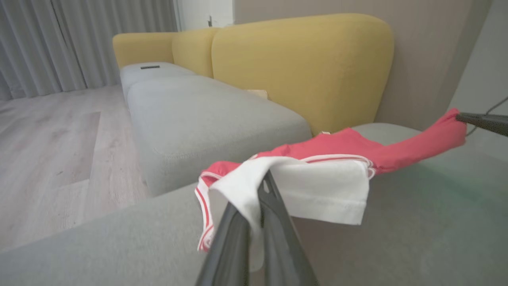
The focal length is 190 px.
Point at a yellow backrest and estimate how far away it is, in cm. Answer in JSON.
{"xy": [314, 58], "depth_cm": 68.7}
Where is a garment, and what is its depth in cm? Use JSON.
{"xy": [422, 146], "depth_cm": 26.6}
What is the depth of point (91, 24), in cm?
245.6
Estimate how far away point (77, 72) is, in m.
2.57
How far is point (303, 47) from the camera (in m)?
0.72
